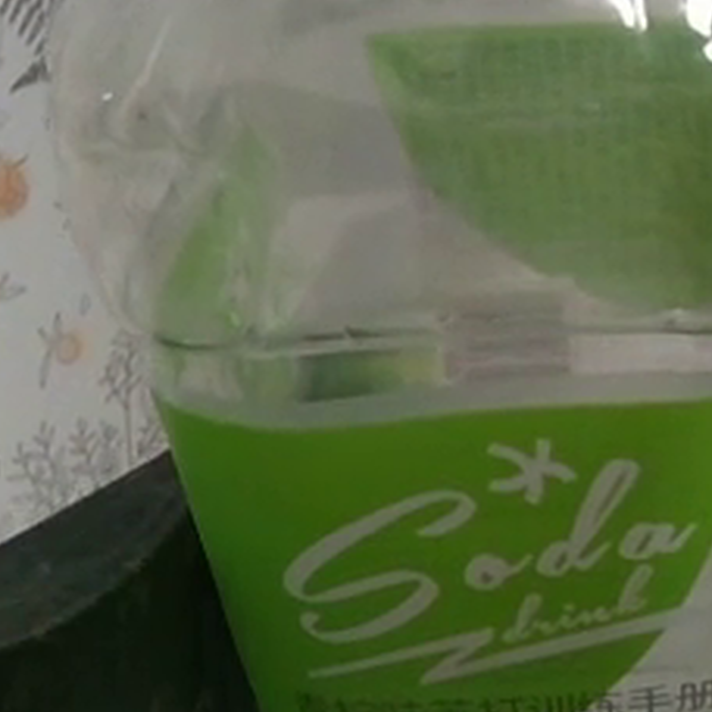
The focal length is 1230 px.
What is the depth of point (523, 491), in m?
0.079
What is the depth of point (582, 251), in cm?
7.6
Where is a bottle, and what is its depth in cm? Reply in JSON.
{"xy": [469, 92], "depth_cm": 7.8}
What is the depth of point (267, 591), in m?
0.088
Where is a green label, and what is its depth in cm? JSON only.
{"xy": [463, 576], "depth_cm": 8.3}
